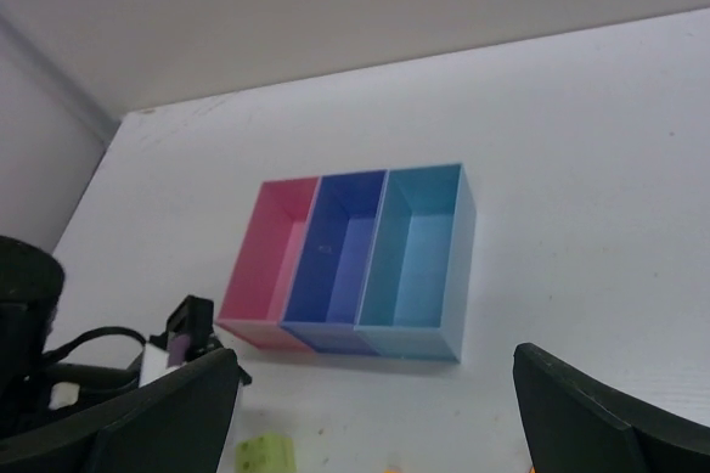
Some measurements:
(1) Distance from the end of the fingers to the bins at pixel column 330, row 332, please.
Solution: 27.0 cm, roughly.
